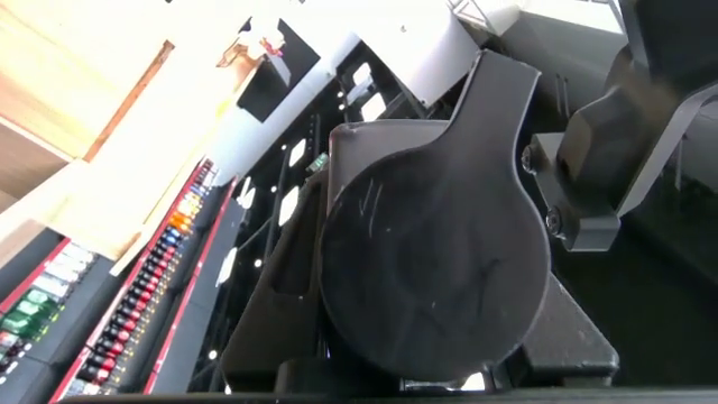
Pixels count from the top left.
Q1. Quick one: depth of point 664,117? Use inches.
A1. I'd estimate 8.2 inches.

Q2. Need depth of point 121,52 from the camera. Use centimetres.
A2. Estimated at 63.6 centimetres.

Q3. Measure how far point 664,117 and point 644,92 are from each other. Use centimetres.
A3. It's about 1.9 centimetres.

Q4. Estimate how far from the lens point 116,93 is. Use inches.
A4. Roughly 26.4 inches.

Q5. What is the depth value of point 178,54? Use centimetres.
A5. Estimated at 68.9 centimetres.

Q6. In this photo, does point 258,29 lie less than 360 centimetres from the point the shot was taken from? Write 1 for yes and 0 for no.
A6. 1

